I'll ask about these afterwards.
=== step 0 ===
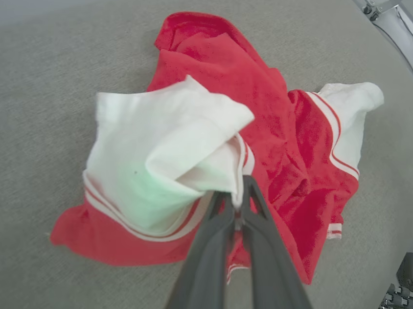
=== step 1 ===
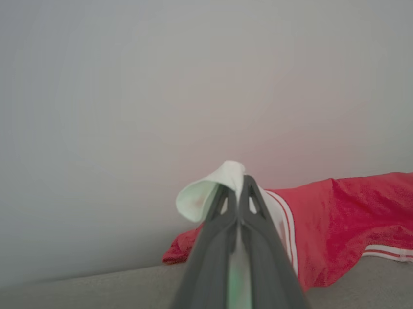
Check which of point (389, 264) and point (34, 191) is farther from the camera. point (34, 191)
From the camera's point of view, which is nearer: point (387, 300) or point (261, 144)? point (387, 300)
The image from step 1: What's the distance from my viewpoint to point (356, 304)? 20.1 cm
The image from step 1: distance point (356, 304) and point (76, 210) 31.6 cm
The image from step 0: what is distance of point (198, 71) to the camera 19.4 cm
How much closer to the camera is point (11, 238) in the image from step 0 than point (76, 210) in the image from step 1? 12.8 cm
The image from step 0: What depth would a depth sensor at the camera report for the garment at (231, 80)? 20.4 cm
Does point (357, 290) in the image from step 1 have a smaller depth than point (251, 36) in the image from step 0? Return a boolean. true
